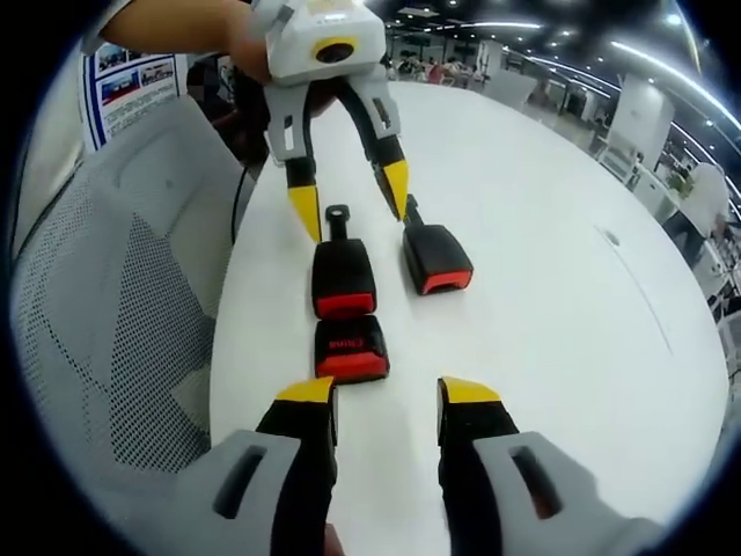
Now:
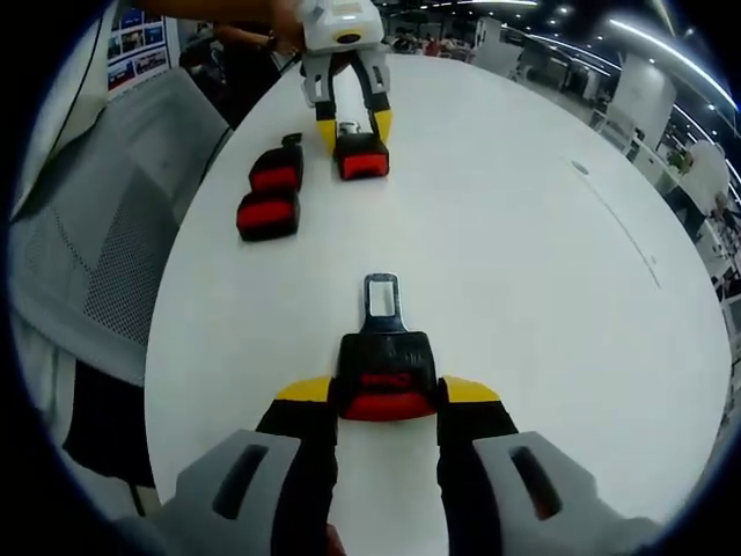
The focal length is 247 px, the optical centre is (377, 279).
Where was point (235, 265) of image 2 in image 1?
hidden
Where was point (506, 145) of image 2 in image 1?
[553, 221]
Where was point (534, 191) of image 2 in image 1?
[581, 281]
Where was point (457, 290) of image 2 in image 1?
[534, 417]
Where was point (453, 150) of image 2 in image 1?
[512, 235]
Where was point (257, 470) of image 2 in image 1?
on the gripper
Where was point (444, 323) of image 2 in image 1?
hidden
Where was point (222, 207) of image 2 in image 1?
[269, 312]
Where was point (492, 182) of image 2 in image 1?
[550, 278]
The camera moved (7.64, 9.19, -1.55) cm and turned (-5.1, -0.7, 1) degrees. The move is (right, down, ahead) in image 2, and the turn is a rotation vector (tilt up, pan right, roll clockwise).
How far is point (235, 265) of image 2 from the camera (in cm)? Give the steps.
Match in image 1: hidden, so can't triangulate
Depth ≈ 18.2 cm
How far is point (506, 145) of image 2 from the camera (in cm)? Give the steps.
Match in image 1: (553, 221)
Lens distortion: too large to triangulate
Depth ≈ 31.6 cm
